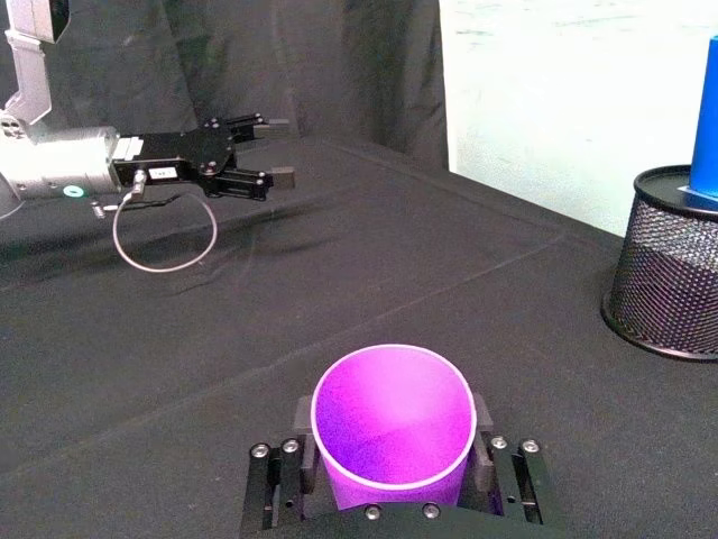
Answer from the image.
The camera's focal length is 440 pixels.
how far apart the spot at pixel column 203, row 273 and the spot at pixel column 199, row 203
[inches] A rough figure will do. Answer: Approx. 8 inches
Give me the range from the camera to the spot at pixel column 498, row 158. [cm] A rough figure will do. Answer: Approx. 91 centimeters
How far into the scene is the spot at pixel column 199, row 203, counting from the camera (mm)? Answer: Approx. 593 millimeters
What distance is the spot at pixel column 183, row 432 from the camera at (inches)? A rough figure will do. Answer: Approx. 10 inches
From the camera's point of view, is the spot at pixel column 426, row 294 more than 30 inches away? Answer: No
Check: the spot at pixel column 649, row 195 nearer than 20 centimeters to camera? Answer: No
